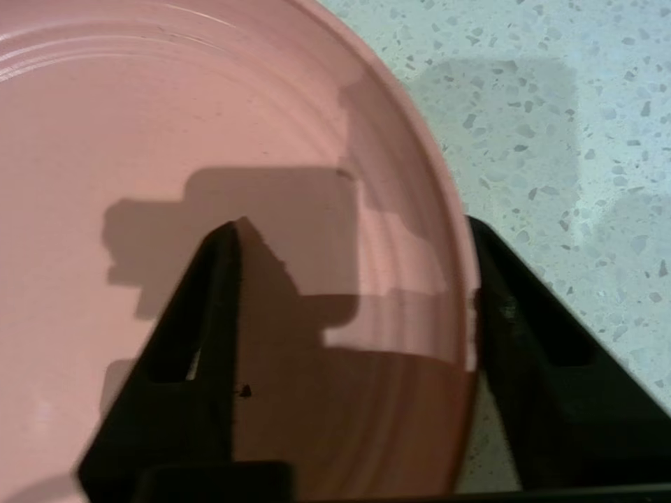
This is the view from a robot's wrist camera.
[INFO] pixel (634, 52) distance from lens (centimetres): 14.2
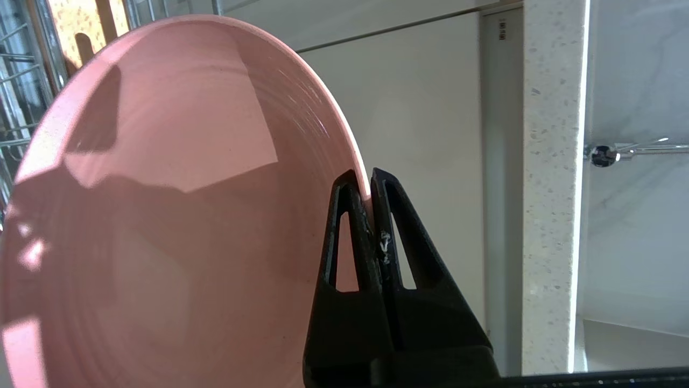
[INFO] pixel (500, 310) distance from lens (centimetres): 34.5
